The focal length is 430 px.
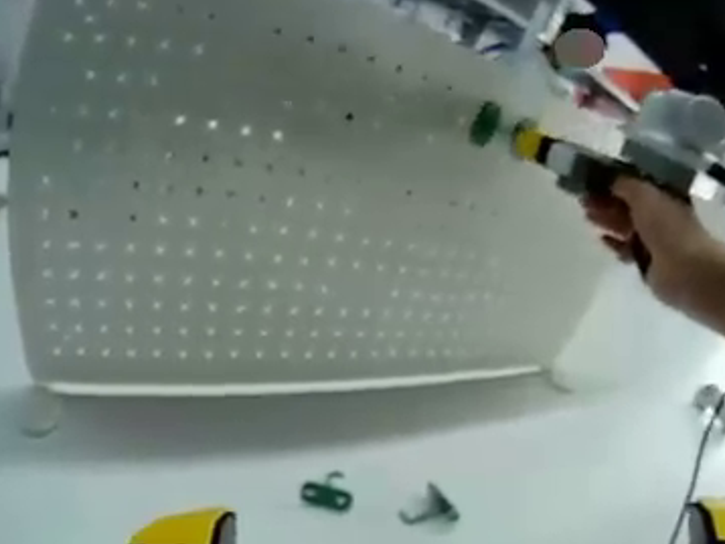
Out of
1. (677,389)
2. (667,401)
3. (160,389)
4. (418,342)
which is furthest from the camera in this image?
(677,389)

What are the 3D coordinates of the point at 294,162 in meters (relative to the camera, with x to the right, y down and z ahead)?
(-0.056, -0.087, 0.335)

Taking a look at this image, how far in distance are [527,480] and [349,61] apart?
1.459 ft

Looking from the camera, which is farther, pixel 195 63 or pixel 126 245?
pixel 126 245

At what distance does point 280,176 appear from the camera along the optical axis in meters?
0.34

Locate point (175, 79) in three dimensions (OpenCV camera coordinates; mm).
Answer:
(-141, -137, 268)

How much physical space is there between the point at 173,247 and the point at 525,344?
47.8cm

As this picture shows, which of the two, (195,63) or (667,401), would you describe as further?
(667,401)

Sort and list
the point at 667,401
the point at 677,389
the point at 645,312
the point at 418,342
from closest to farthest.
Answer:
the point at 418,342, the point at 667,401, the point at 677,389, the point at 645,312

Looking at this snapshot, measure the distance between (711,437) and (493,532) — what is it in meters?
0.57

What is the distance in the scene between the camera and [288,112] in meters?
0.31

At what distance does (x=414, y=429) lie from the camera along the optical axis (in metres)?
0.45

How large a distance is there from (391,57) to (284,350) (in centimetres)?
28.7

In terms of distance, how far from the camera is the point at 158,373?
0.38 metres

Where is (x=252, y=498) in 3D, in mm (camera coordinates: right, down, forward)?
(-101, 182, 316)

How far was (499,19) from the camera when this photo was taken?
2466mm

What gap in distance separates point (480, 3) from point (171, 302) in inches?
106.07

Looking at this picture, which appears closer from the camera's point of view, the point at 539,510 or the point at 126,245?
the point at 126,245

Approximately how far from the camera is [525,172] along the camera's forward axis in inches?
16.57

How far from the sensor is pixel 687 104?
0.21m

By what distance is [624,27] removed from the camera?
2.96m

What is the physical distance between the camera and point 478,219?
0.43 metres

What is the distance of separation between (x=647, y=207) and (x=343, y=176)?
0.780ft
